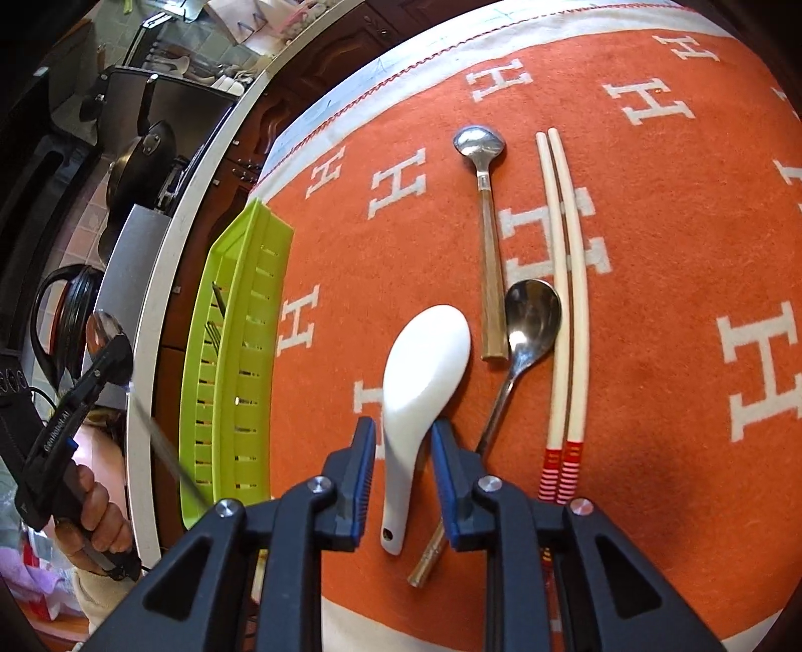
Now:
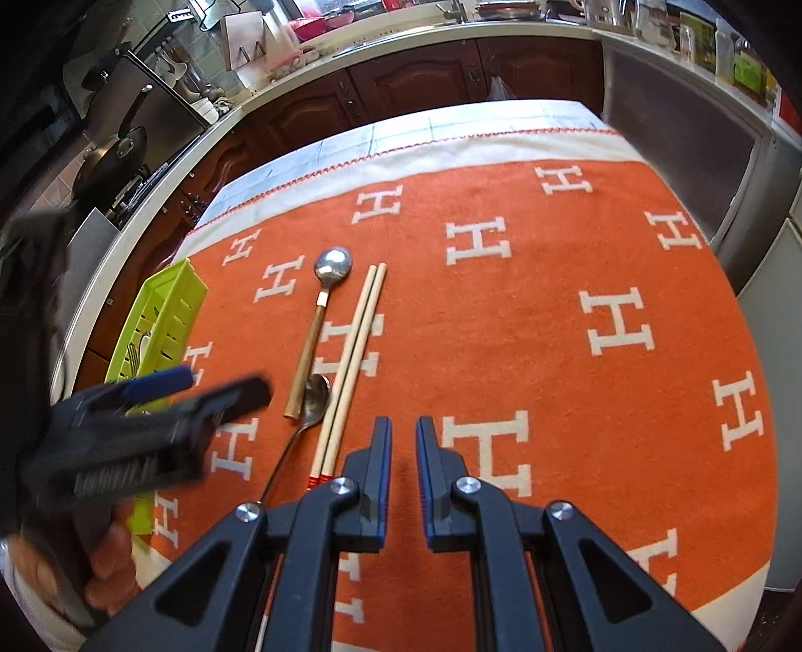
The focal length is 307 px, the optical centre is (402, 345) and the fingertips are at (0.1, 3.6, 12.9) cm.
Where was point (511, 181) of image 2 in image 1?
[640, 47]
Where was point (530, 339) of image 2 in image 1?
[761, 211]
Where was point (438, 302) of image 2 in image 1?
[648, 167]
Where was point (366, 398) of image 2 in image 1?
[610, 306]
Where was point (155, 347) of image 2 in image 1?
[238, 312]
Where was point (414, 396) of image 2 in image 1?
[674, 292]
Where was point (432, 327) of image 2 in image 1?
[657, 198]
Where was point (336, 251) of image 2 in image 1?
[472, 130]
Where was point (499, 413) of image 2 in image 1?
[767, 306]
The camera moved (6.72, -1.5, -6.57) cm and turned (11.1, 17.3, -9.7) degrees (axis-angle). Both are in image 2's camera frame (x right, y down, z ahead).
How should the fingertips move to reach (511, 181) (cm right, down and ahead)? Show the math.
Match in image 1: (640, 47)
Lens distortion: too large to triangulate
Estimated depth ~ 23.3 cm
Right of the camera ~ 9.7 cm
Down from the camera ~ -14.6 cm
Offset = (right, down, depth) - fingertips = (9.7, -14.6, 23.3) - (0.1, 3.6, 12.9) = (9.6, -18.2, 10.4) cm
Would closing now pinch that exact spot? no
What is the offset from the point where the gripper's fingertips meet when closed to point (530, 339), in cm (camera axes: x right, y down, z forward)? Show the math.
Match in image 1: (761, 211)
Lens distortion: too large to triangulate
Estimated depth ~ 16.6 cm
Right of the camera ~ 7.4 cm
Down from the camera ~ -0.4 cm
Offset = (right, down, depth) - fingertips = (7.4, -0.4, 16.6) - (0.1, 3.6, 12.9) = (7.3, -4.0, 3.7) cm
Would closing now pinch that exact spot? no
